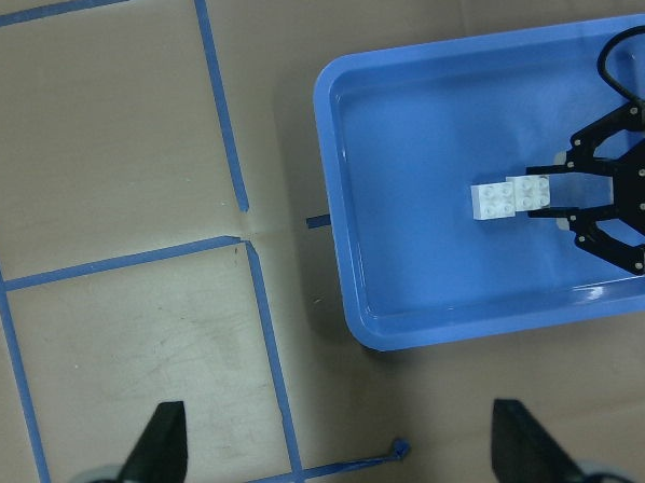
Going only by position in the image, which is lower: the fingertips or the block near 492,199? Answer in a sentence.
The fingertips are lower in the image.
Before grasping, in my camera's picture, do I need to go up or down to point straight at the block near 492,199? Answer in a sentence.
Camera frame says up.
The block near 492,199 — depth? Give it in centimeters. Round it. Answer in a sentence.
It's about 46cm away.
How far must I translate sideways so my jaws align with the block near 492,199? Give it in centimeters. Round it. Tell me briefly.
16cm right.
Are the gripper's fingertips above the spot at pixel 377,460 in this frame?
Yes.
